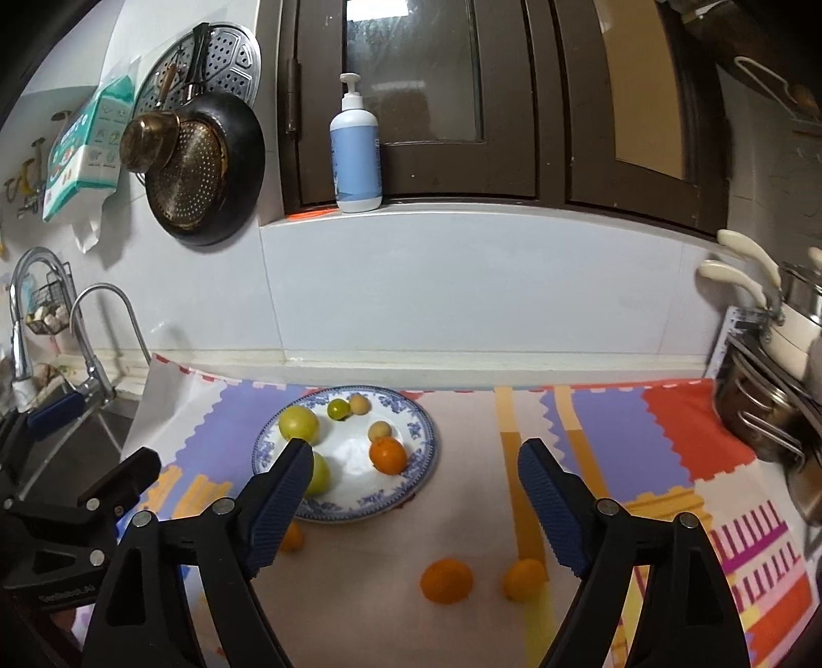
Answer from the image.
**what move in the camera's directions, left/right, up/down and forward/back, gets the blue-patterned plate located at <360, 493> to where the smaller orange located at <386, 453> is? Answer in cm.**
2.6 centimeters right; 4.1 centimeters up; 1.0 centimeters forward

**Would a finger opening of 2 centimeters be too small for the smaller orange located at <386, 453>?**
Yes

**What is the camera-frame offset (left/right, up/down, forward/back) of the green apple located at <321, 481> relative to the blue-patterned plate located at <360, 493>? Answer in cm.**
3.7 centimeters left; 1.6 centimeters up; 1.2 centimeters back

